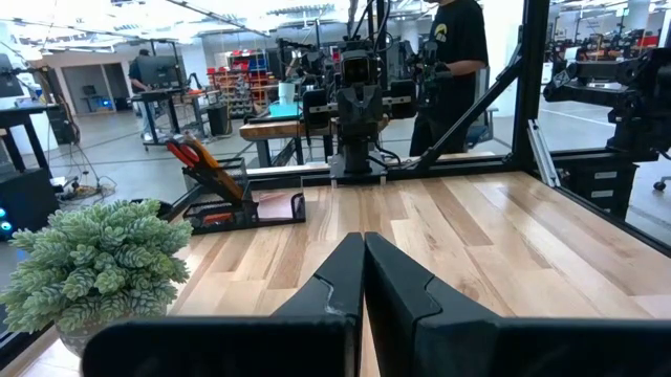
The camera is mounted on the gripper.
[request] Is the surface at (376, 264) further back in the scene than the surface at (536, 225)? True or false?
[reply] False.
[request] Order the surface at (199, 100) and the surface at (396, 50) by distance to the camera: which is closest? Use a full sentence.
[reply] Depth-wise, of the surface at (199, 100) and the surface at (396, 50), the nearer is the surface at (396, 50).
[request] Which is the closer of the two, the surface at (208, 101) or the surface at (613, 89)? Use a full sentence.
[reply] The surface at (208, 101) and the surface at (613, 89) differ in depth, and the closer of them is the surface at (613, 89).
